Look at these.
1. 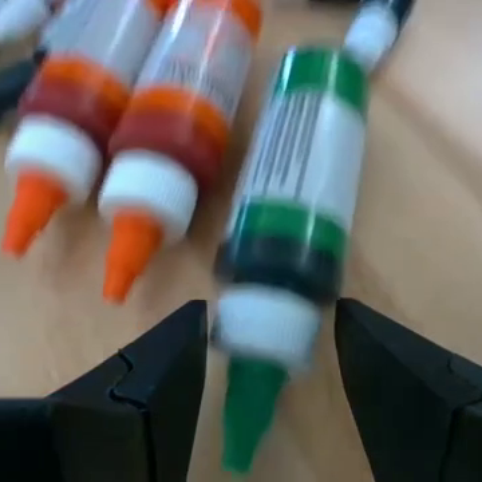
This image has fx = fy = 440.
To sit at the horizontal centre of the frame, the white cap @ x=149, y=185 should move right.
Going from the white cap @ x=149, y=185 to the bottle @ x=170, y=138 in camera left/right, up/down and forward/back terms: 0.2in to the right, 0.5in up and 0.1in forward.
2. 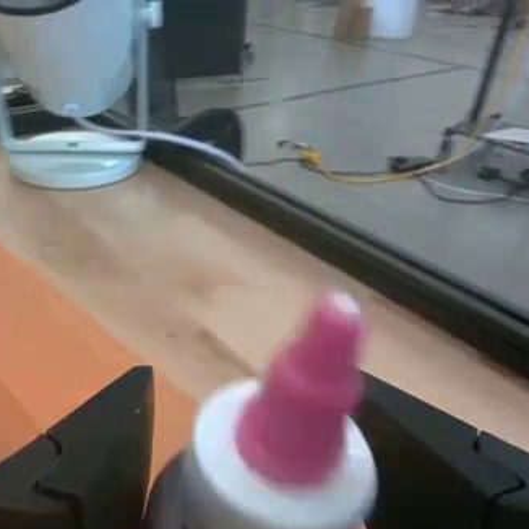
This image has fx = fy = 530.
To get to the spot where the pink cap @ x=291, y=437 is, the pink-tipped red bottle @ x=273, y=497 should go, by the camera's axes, 0.1in to the right, 0.3in up and 0.0in back.
